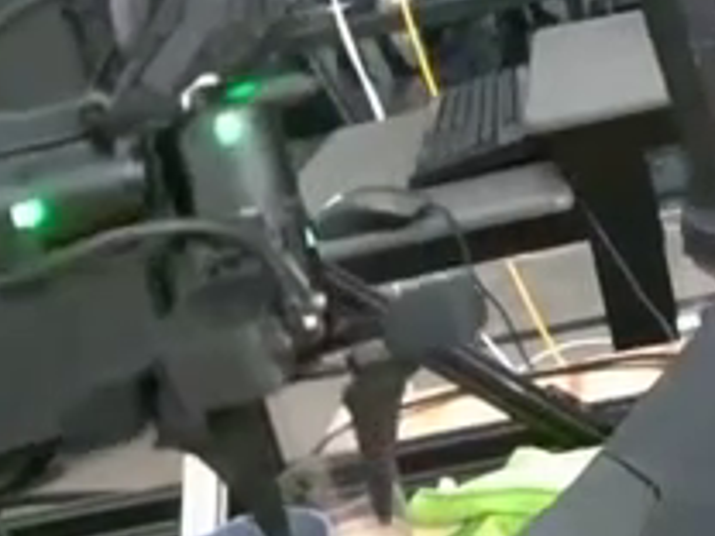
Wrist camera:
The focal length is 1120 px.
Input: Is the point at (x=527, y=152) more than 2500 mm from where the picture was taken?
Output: no
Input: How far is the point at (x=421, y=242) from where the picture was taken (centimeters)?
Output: Somewhere near 125.4 cm.
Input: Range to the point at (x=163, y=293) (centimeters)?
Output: Roughly 51.4 cm.
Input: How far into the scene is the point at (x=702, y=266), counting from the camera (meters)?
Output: Somewhere near 0.677 m.
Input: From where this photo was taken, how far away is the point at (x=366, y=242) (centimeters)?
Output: Somewhere near 125.8 cm.
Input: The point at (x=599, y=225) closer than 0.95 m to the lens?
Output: no
